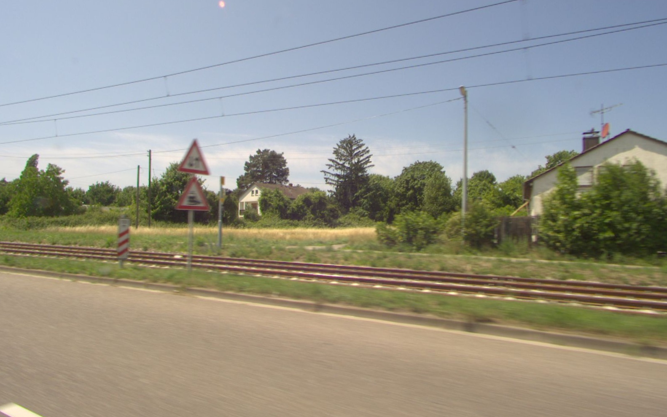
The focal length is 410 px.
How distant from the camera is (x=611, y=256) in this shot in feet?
62.7

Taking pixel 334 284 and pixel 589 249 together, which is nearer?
pixel 334 284

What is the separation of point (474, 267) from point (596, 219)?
311 inches

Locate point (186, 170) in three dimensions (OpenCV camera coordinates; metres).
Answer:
(-3.13, -0.77, 8.67)

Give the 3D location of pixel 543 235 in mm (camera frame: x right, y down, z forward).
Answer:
(10002, 1248, 20281)

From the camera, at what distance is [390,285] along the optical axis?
11.2m

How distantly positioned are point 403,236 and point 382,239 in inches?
49.3

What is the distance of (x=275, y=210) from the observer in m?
75.2

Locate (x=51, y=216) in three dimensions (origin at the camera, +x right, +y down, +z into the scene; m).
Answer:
(-34.06, 0.89, 48.32)

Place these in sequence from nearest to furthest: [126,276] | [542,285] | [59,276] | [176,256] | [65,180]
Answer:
[126,276] < [59,276] < [542,285] < [176,256] < [65,180]

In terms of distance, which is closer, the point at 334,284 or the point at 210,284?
the point at 210,284

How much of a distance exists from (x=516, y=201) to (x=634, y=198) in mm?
49272

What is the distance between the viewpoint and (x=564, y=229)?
19065 mm

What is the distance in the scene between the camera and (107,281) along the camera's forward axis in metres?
8.90

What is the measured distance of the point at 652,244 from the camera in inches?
711

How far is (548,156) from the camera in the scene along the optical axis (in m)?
79.4

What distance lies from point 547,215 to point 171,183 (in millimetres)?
56447

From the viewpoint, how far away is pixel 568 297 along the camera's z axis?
949cm

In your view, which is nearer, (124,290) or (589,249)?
(124,290)

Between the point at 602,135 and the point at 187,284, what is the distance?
93.7 ft

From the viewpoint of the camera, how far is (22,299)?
7030mm

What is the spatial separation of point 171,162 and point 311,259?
55.5 m

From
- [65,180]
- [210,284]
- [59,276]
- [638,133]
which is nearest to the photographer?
[210,284]
